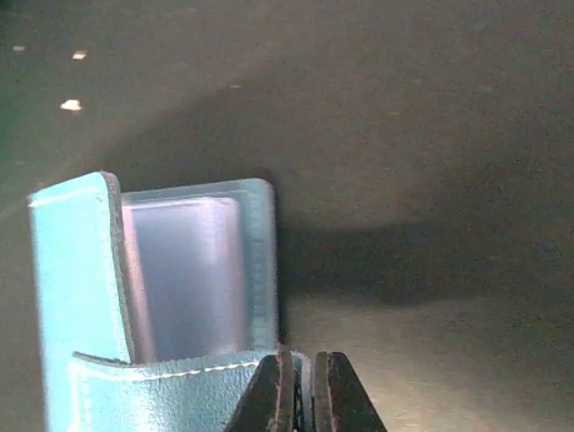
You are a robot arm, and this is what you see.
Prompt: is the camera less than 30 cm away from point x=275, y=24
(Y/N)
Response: Y.

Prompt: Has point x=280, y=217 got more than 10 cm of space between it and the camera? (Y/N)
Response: Y.

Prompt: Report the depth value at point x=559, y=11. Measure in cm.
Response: 11.2 cm.

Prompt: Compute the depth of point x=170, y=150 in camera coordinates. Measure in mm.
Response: 156 mm.

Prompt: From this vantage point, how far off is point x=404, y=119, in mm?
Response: 127 mm.

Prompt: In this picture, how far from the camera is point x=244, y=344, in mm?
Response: 136 mm.

